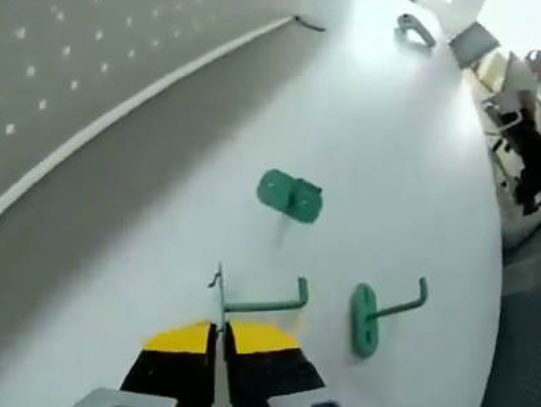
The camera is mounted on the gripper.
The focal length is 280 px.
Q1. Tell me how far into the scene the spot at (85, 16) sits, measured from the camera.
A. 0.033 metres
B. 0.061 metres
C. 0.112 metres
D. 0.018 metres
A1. C.

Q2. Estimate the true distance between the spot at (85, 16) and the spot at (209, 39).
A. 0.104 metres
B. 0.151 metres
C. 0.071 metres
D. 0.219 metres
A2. B.

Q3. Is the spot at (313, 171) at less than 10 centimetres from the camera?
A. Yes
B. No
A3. B.

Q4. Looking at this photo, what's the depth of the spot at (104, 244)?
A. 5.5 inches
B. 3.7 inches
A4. A.

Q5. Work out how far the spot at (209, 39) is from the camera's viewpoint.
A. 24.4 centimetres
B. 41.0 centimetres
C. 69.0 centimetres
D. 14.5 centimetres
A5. A.

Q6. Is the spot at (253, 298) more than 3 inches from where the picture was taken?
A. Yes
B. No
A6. A.

